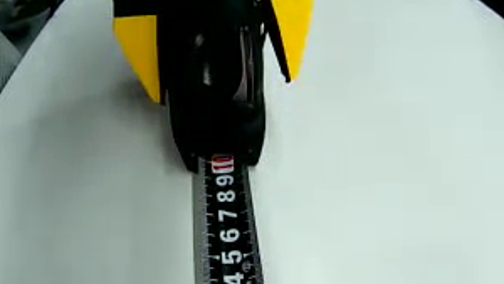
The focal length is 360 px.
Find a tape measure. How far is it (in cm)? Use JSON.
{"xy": [227, 244], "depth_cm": 14.4}
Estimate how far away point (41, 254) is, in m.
0.16
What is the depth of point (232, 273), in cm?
13.6
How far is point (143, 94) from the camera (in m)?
0.23
